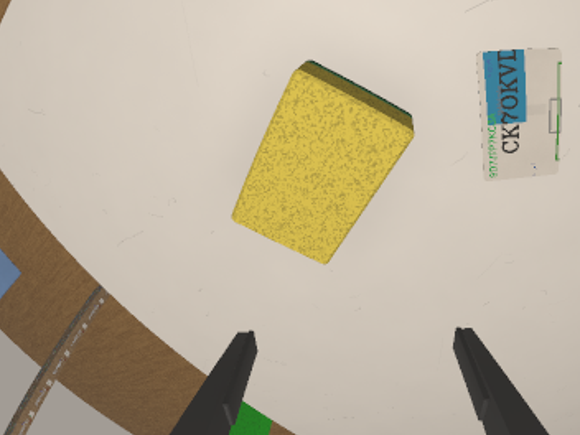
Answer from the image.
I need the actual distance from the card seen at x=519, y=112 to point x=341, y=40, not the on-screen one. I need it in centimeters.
11.5 centimeters
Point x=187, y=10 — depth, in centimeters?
20.6 centimeters
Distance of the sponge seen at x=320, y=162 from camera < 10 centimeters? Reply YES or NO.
NO
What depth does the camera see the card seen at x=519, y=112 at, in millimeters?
188 millimeters
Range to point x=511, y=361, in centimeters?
31.7 centimeters
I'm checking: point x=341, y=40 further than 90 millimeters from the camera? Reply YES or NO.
YES
